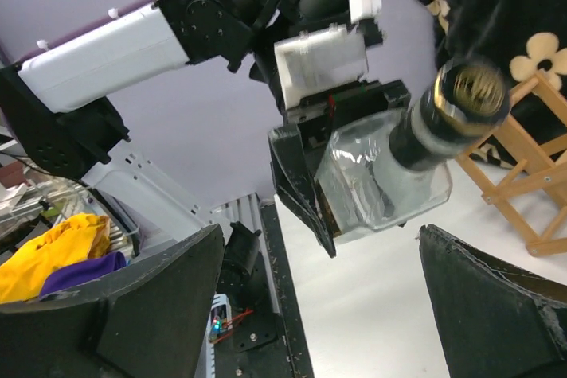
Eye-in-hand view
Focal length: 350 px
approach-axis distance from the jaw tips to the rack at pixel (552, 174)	20.9 centimetres
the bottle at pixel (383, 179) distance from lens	19.2 centimetres
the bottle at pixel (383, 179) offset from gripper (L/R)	right: 3.5 centimetres
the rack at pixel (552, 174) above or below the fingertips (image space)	above
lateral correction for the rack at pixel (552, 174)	right: 29.0 centimetres
